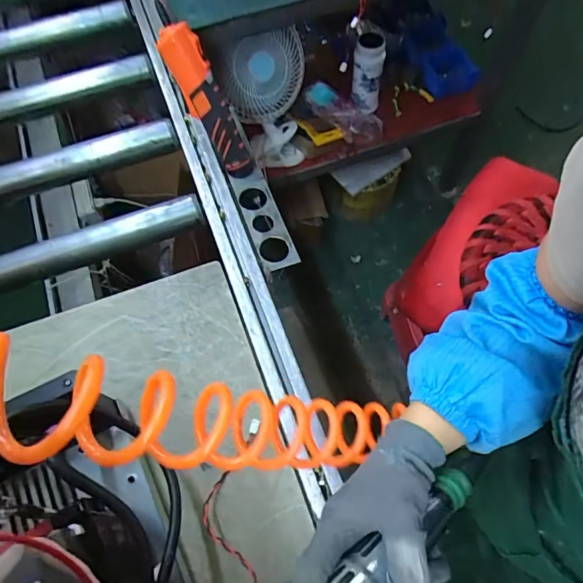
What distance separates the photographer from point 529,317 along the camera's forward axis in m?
0.334

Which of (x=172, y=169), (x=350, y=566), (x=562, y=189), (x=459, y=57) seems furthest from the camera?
(x=459, y=57)

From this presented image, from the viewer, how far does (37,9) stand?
0.839 metres

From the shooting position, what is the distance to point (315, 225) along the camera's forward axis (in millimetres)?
1206

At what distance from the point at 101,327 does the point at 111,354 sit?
38 mm

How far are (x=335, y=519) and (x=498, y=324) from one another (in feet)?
0.656

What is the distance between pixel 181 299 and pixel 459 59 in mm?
1101

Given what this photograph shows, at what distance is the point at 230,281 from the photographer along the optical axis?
53.8 centimetres

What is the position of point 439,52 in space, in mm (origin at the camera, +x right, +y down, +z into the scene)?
(407, -654, 1188)

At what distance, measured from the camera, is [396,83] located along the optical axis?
1.131 meters

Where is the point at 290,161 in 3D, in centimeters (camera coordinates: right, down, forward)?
(-0.2, -31.4, 104.9)

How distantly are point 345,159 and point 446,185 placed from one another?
579 mm

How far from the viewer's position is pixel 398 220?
136.0 cm

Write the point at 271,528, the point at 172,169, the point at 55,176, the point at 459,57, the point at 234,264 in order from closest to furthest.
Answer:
the point at 271,528 < the point at 234,264 < the point at 55,176 < the point at 172,169 < the point at 459,57

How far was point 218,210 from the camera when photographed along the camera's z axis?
1.929ft

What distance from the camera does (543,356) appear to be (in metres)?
0.331

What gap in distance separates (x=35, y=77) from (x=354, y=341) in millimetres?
929

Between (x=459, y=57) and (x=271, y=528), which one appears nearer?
(x=271, y=528)

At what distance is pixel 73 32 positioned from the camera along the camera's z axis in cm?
75.0

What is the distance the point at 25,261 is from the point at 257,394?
41.7 cm

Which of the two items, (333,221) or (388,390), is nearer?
(388,390)

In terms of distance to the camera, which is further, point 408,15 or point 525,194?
point 408,15

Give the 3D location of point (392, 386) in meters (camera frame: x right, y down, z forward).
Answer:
(0.278, 0.264, 1.160)
